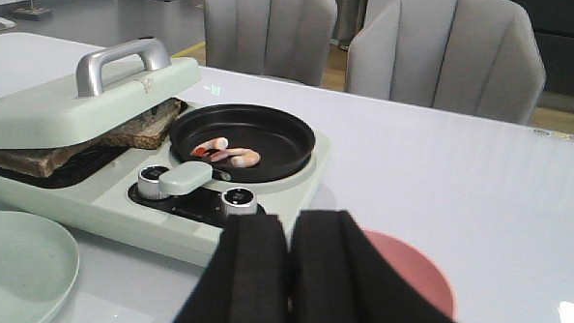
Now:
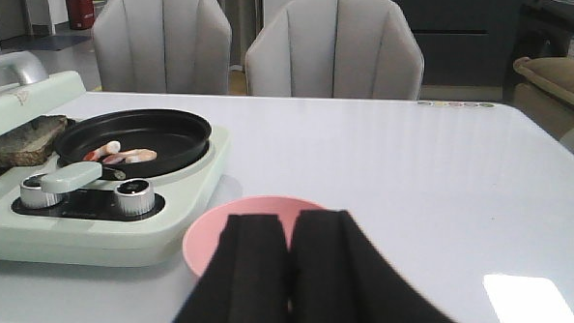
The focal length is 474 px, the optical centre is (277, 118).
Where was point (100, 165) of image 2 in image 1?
[210, 168]
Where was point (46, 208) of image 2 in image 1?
[158, 200]
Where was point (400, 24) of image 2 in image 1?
[524, 32]
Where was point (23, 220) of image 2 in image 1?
[137, 210]
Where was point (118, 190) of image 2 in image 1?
[225, 197]
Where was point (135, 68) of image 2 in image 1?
[238, 37]
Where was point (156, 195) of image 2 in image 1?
[258, 206]
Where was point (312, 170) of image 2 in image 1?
[410, 193]
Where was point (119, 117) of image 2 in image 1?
[228, 109]
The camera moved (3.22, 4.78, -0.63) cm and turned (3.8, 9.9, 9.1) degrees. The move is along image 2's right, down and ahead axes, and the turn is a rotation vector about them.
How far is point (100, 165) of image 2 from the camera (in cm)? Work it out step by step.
In image 1: (210, 168)
Lens distortion: small
Corrected for the turn = (210, 168) rotated by (-3.8, -9.9, -9.1) degrees = (135, 220)
Disparity in y = 220 − 165 = 55 px
Pixels from centre = 220 − 118 = 102 px
Depth = (focal length × move down − pixels from centre × move ahead) ÷ disparity = (474 × 4.78 − 102 × (-0.63)) ÷ 55 = (2265.72 − (-64.26)) ÷ 55 = 2329.98 ÷ 55 = 42.4 cm
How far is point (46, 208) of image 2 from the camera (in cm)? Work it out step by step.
In image 1: (158, 200)
Lens distortion: small
Corrected for the turn = (158, 200) rotated by (-3.8, -9.9, -9.1) degrees = (82, 265)
Disparity in y = 265 − 208 = 57 px
Pixels from centre = 265 − 118 = 147 px
Depth = (focal length × move down − pixels from centre × move ahead) ÷ disparity = (474 × 4.78 − 147 × (-0.63)) ÷ 57 = (2265.72 − (-92.61)) ÷ 57 = 2358.33 ÷ 57 = 41.4 cm
